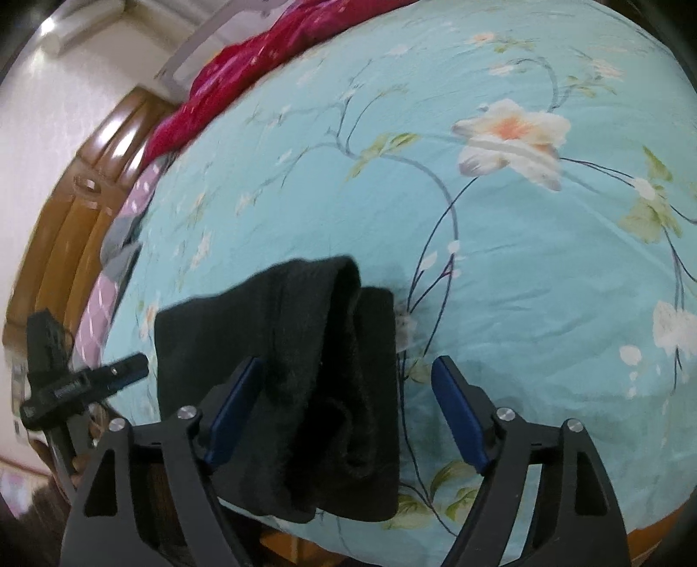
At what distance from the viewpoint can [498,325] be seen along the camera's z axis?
0.12 meters

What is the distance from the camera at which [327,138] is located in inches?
10.66

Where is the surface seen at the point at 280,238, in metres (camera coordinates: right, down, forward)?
(-0.062, -0.045, 0.243)

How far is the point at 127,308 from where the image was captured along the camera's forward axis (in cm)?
52.1

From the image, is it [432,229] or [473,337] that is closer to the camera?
[473,337]

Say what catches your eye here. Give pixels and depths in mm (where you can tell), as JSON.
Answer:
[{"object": "crimson blanket", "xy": [244, 79], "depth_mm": 635}, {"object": "brown wooden headboard", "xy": [87, 183]}, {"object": "pants", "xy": [305, 371]}]

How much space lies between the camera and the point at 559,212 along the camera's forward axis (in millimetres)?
115

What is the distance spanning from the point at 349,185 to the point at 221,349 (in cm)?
16.3

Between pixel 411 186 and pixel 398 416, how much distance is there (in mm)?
153

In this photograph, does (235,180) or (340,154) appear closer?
(340,154)

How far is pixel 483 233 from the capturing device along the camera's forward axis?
140 mm

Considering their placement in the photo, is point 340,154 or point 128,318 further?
point 128,318

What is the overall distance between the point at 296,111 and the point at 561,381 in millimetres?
452

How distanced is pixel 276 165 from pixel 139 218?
2.775 ft

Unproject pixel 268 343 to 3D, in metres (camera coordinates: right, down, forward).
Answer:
(-0.040, 0.028, 0.131)

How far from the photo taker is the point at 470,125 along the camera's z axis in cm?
17.3

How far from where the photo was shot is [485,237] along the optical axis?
5.43 inches

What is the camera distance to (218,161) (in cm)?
45.8
